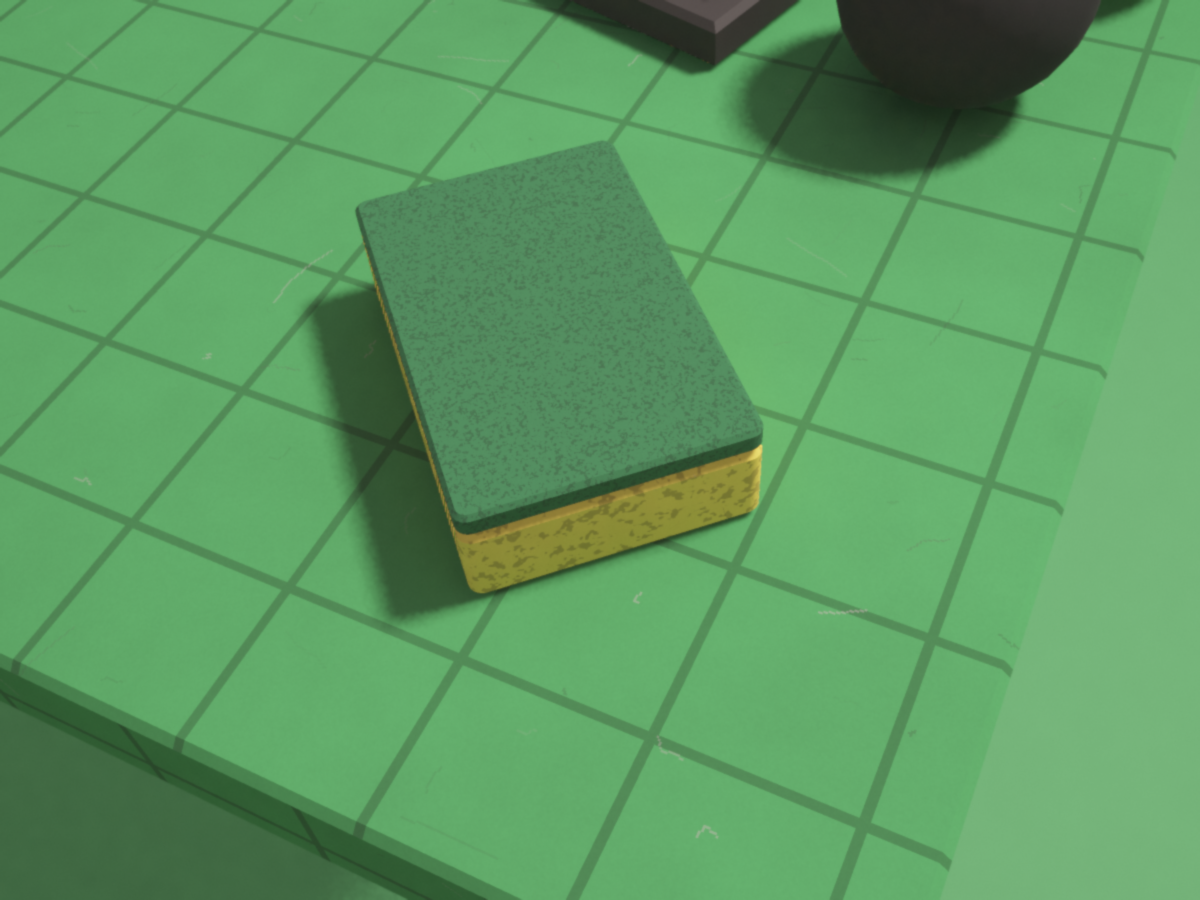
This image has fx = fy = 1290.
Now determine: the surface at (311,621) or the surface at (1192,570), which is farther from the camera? The surface at (1192,570)
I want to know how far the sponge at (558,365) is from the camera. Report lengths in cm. 25.9 cm
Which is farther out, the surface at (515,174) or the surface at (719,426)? The surface at (515,174)
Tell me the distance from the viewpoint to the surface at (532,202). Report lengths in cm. 29.1 cm
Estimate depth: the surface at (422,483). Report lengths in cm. 27.8 cm
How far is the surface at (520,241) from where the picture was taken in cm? 28.3 cm
